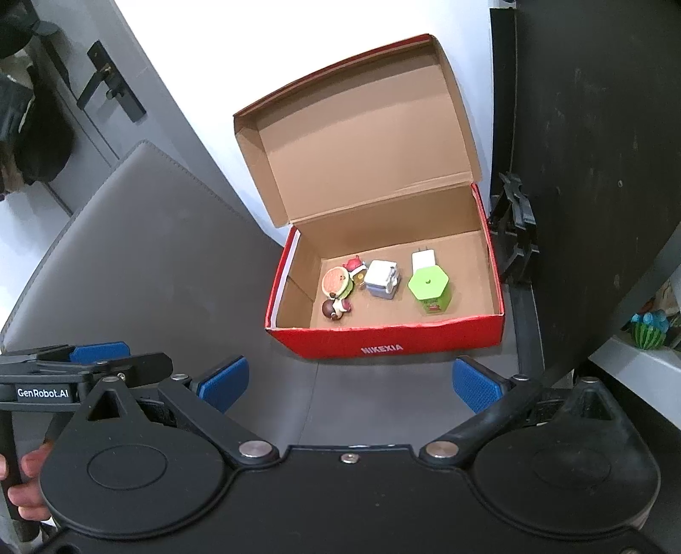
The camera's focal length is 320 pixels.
Query: I'm trying to figure out if the black panel located at (588, 171) or the grey padded seat located at (149, 264) is closer to the camera. Which?
Result: the black panel
Query: I need to know which of the green hexagonal block located at (429, 287) and the burger toy located at (336, 281) is farther from the camera.
Result: the burger toy
Query: How distant is the white plug located at (424, 259) from the burger toy located at (336, 281)?
Result: 5.9 in
Query: Estimate the distance that separates the grey padded seat located at (149, 264) and the red shoe box located at (383, 339).
Result: 12.9 in
Query: Tell me if the white-and-blue cube located at (382, 278) is wider than 1 in. Write 1 for yes and 0 for no.
Result: 1
